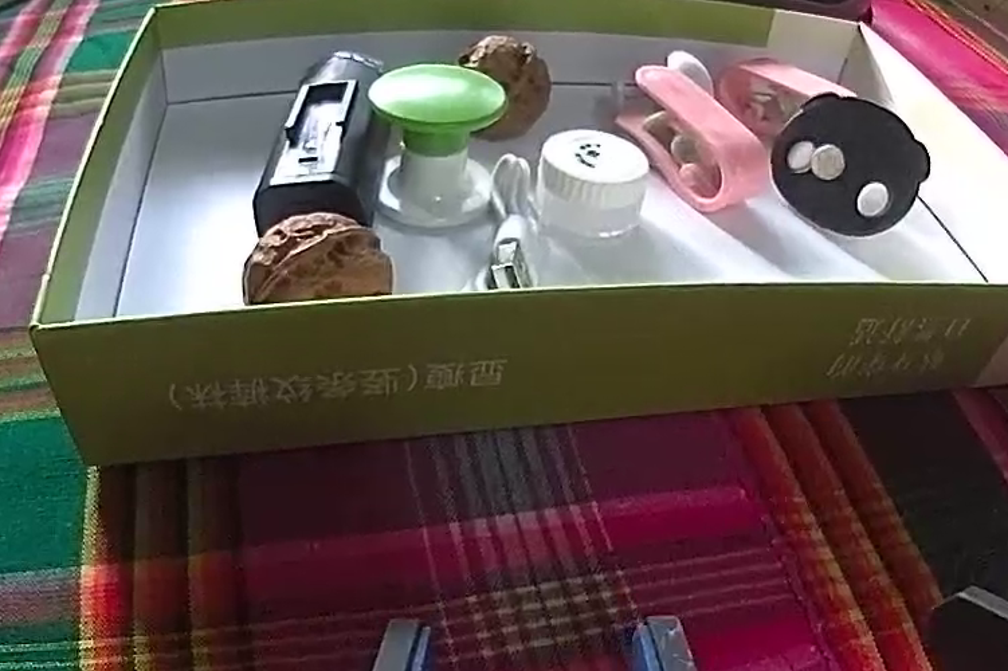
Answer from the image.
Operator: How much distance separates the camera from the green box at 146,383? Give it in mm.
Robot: About 128mm.
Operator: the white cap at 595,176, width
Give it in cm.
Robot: About 2.6cm.
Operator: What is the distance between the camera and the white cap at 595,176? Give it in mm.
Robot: About 189mm.
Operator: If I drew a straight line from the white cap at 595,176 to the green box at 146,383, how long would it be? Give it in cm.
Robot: About 11.3cm.
